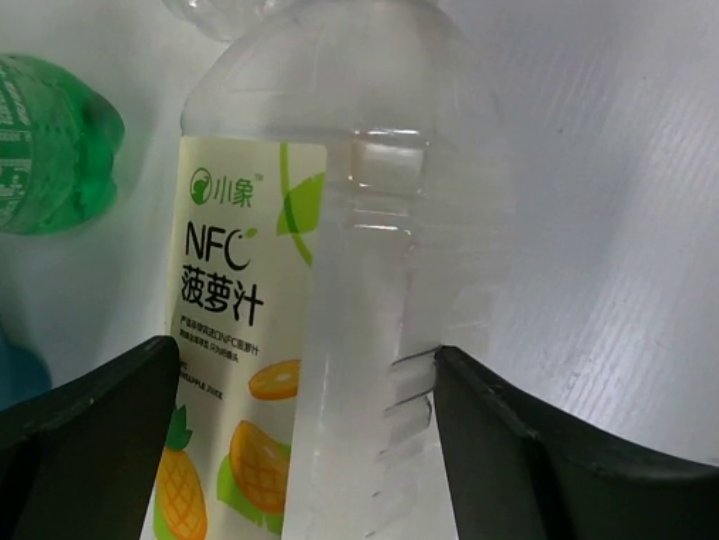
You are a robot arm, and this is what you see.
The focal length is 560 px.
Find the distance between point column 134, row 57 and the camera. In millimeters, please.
209
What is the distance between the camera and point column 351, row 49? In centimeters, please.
12.7
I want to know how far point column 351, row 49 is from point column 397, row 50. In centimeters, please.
1.0
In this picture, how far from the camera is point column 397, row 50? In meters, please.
0.128
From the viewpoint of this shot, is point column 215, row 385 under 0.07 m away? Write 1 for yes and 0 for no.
0
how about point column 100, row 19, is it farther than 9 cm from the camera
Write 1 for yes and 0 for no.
1
